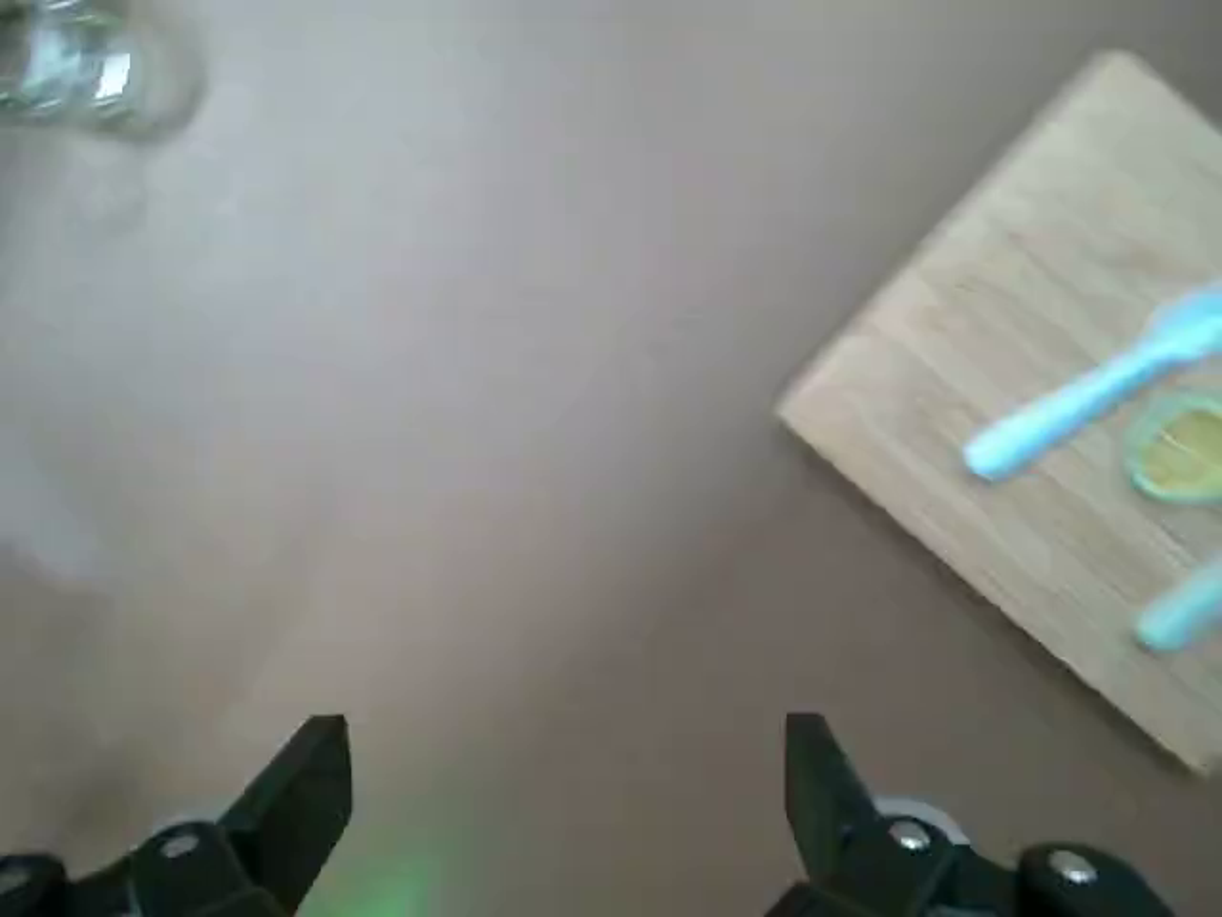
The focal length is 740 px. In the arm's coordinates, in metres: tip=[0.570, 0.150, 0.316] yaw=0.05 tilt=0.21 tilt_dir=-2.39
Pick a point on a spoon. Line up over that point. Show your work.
Spoon: pixel (1180, 335)
Spot straight below the gripper: (680, 429)
Error right in the picture ≈ 0.251 m
Error up in the picture ≈ 0.061 m
Picture right, in the arm's axes = (cos(yaw), sin(yaw)) = (cos(0.05), sin(0.05)) = (0.999, 0.050)
Picture up, in the arm's axes = (-sin(yaw), cos(yaw)) = (-0.050, 0.999)
Move = error right × picture right + error up × picture up = 0.251 × (0.999, 0.050) + 0.061 × (-0.050, 0.999) = (0.248, 0.073) m
Target = tip + move = (0.570, 0.150) + (0.248, 0.073) = (0.818, 0.223) m
Distance to move = √(0.248² + 0.073²) = 0.259 m
Lined up before the move (within 0.02 m)? 0.259 ≥ 0.02, so no
